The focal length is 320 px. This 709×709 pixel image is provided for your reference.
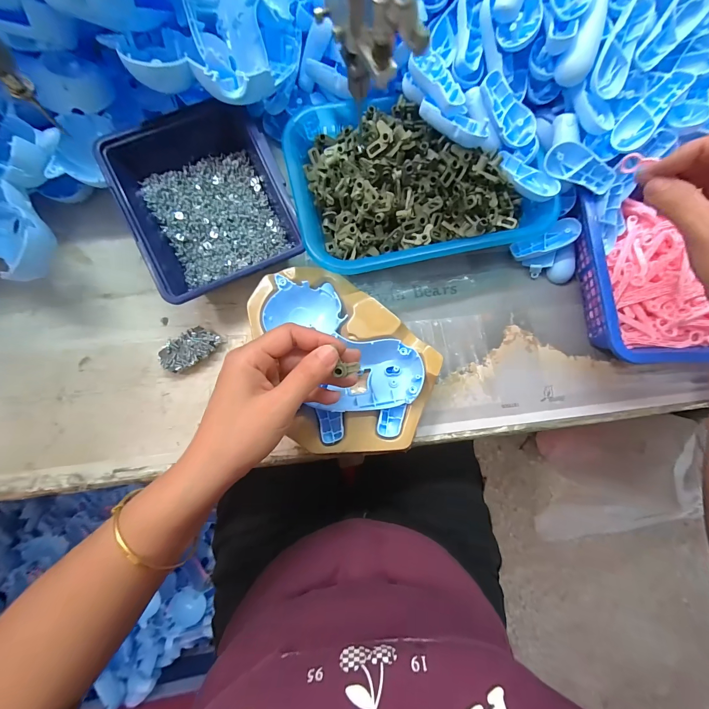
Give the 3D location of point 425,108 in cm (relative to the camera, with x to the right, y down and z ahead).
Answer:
(6.5, -22.5, 29.3)

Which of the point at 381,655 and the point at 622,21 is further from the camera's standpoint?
the point at 622,21

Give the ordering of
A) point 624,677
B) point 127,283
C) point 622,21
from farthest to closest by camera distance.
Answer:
point 624,677 > point 127,283 > point 622,21

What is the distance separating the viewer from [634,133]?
29.4cm

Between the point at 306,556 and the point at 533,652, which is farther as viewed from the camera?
the point at 533,652

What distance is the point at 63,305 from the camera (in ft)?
1.113

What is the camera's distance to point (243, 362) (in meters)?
0.212

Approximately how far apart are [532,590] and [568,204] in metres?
1.080

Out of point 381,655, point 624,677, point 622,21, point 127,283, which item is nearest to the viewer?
point 381,655

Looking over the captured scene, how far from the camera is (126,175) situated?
0.312m

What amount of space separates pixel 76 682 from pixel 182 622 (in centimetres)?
60.6

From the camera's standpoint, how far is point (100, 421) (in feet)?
1.078

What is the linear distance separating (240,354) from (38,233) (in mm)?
227

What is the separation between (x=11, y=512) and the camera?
795mm

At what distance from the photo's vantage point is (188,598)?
0.676 metres

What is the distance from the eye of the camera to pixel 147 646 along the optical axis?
728 millimetres

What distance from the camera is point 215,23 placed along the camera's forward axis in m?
0.287

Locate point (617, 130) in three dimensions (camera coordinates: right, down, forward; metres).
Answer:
(0.246, -0.210, 0.299)

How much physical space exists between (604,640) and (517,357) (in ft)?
3.614

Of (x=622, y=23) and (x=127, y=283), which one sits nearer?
(x=622, y=23)

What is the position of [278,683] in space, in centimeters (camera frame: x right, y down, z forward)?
(-4.4, 18.9, 18.4)

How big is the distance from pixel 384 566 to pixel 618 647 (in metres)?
1.079

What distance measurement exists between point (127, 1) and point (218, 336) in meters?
0.274
